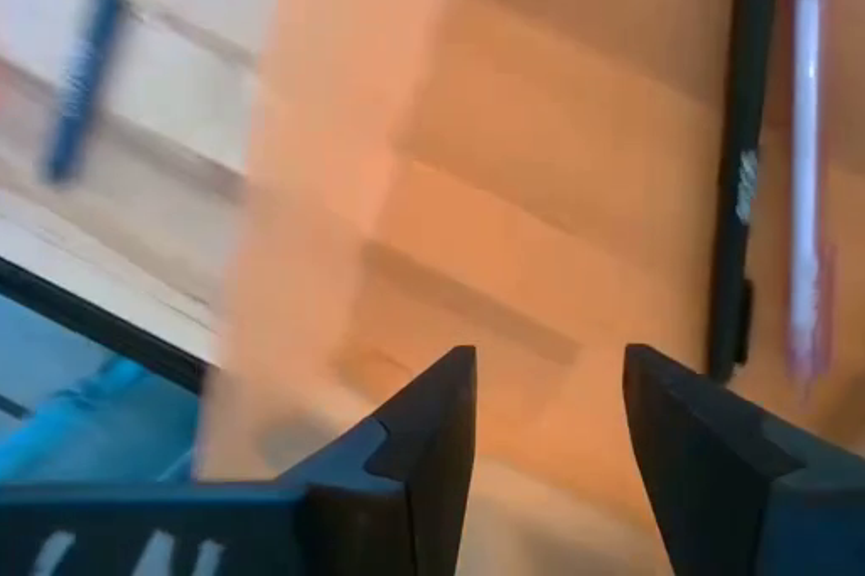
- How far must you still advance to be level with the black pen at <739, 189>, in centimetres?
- 5.8 cm from the fingertips.
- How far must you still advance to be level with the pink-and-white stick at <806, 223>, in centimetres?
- 5.7 cm from the fingertips.
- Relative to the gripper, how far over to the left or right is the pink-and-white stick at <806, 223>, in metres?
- Just about 0.076 m right.
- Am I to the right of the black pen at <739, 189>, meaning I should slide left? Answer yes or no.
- no
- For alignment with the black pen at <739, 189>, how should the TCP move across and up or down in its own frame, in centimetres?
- It's 5.5 cm right and 2.4 cm up in the gripper's frame.
